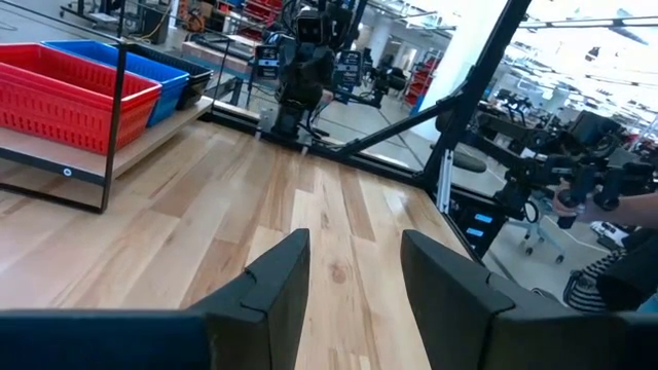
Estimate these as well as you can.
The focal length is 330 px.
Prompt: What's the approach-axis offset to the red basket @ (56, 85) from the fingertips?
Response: 0.236 meters from the fingertips.

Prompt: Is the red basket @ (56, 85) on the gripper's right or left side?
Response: Should be left.

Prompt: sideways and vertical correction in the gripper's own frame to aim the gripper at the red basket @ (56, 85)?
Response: Shift 0.278 meters to the left and 0.040 meters up.

